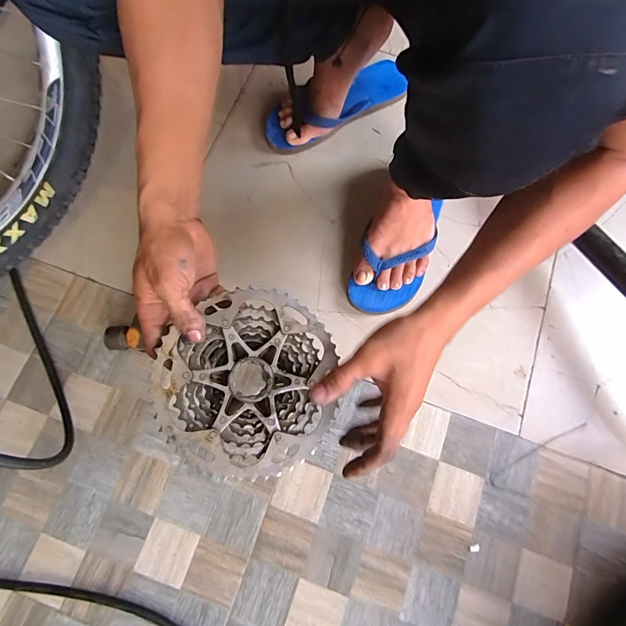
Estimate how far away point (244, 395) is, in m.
0.35
